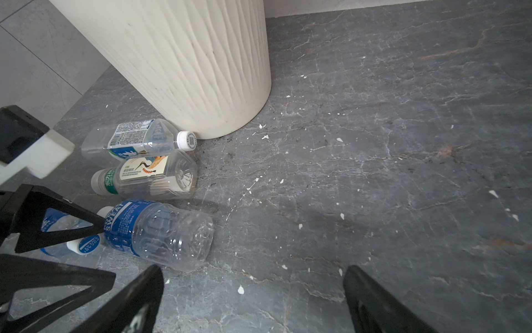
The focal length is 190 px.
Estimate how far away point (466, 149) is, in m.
0.222
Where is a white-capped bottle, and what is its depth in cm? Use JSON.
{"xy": [156, 177], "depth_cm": 24.5}
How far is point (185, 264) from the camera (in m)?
0.228
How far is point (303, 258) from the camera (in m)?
0.211
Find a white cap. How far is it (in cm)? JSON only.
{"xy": [185, 138], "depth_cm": 28.6}
